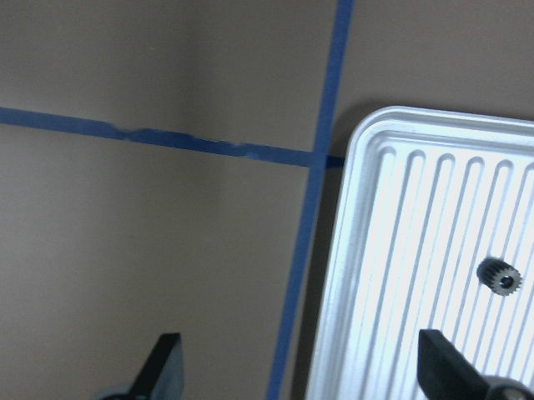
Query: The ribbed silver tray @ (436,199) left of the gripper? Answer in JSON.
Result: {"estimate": false}
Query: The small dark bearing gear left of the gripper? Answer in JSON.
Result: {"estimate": false}
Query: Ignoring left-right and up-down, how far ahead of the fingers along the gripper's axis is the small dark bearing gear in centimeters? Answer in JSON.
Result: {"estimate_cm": 10}
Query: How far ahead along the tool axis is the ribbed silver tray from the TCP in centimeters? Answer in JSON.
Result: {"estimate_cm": 11}
